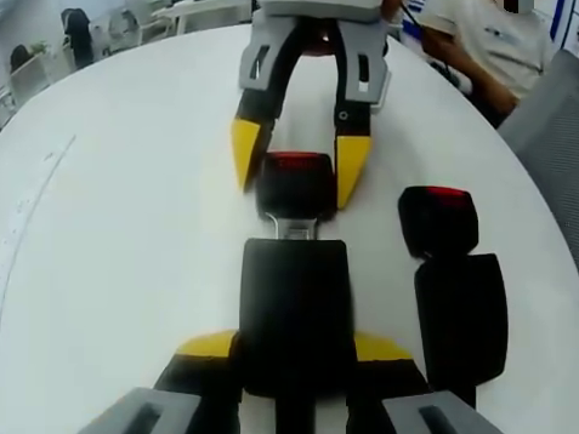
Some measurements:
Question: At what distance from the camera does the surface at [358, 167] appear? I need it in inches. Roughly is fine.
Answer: Looks like 6 inches.

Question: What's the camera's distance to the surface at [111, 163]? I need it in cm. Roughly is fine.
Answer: It's about 21 centimeters away.

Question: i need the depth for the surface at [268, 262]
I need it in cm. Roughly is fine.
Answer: The depth is 11 centimeters.

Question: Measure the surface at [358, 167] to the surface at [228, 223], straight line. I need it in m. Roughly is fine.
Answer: roughly 0.09 meters

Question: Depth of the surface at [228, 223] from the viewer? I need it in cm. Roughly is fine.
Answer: It's 17 centimeters away.

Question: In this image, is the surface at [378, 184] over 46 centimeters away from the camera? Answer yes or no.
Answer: No

